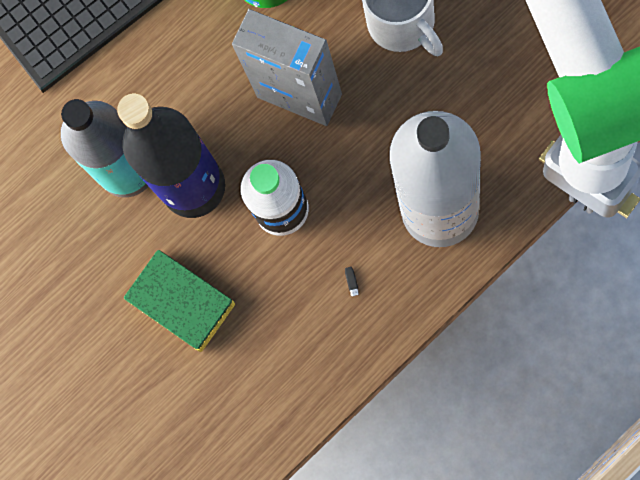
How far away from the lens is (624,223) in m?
2.384

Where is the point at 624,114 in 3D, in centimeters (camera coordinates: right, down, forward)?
(24.7, -10.2, 116.1)

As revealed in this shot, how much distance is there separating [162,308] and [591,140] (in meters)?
0.608

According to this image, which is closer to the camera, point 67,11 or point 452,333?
point 67,11

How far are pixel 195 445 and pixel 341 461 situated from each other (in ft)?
2.597

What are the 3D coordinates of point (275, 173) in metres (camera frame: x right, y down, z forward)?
(-0.047, -0.070, 1.496)

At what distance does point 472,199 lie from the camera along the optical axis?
4.802 feet

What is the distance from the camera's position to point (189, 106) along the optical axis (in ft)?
5.491

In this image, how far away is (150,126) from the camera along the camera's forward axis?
1.384 meters

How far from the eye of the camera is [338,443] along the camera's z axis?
235.7 cm

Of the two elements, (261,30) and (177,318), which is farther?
(177,318)

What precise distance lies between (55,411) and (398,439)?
86.0 cm

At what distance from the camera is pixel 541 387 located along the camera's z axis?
234.1 centimetres

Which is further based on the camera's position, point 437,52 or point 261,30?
point 437,52

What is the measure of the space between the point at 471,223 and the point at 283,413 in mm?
296

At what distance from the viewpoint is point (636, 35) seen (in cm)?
163.5

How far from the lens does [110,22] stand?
5.537 ft
